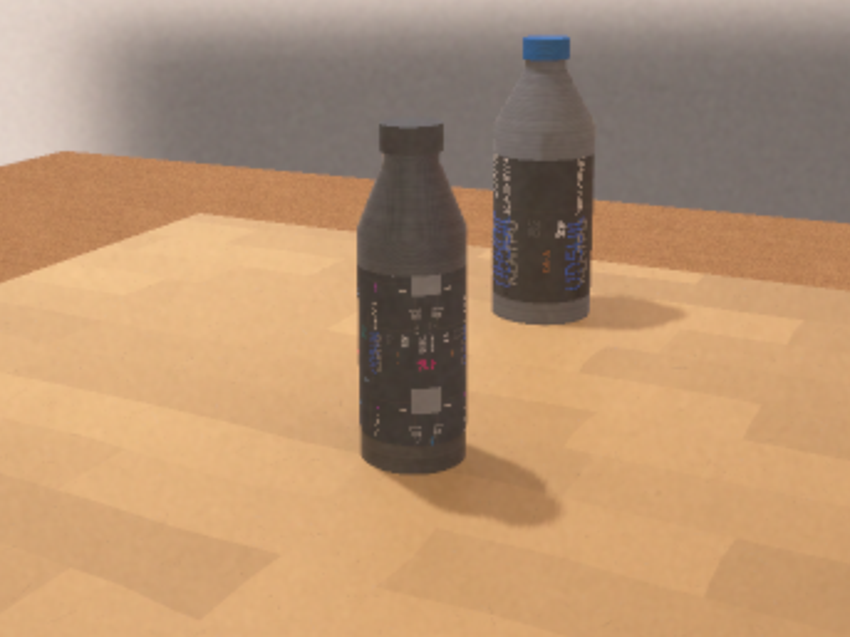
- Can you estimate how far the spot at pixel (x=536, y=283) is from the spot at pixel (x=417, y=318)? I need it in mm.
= 241
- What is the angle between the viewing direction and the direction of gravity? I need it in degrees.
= 72
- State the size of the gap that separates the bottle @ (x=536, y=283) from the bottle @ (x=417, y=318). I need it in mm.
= 185
